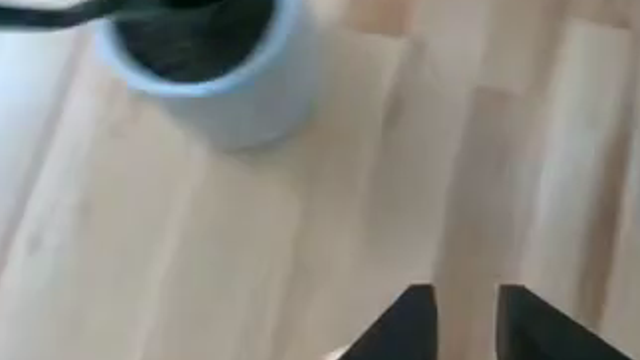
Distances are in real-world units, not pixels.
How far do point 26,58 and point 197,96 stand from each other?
6.30 inches

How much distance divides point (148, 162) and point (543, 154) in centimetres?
21.2

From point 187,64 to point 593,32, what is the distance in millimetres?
212

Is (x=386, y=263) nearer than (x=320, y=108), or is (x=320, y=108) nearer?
(x=386, y=263)

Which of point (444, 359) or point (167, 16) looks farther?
point (444, 359)

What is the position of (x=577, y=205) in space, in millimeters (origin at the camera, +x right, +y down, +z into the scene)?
(132, 13, 314)

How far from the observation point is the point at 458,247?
1.052 ft

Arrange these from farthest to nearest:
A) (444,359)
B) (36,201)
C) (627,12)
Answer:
(36,201) → (627,12) → (444,359)

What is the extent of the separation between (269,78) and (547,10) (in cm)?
16.3

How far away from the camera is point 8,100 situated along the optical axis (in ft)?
1.290

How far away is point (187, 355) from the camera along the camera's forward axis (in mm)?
333

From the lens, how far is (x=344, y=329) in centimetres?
32.1

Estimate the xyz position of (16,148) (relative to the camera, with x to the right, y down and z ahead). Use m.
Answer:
(-0.165, -0.017, 0.384)

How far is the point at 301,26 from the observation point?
11.95 inches

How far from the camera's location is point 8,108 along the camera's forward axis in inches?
15.42

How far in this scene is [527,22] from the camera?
0.346 meters

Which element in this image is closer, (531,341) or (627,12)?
(531,341)

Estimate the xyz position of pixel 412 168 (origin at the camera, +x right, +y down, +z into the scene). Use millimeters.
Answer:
(49, -6, 337)

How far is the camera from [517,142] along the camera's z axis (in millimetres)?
329

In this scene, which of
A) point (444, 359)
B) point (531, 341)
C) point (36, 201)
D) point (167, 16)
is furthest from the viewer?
point (36, 201)

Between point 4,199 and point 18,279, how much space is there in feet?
0.150

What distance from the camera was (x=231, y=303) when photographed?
1.103 ft

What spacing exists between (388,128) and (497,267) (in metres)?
0.094
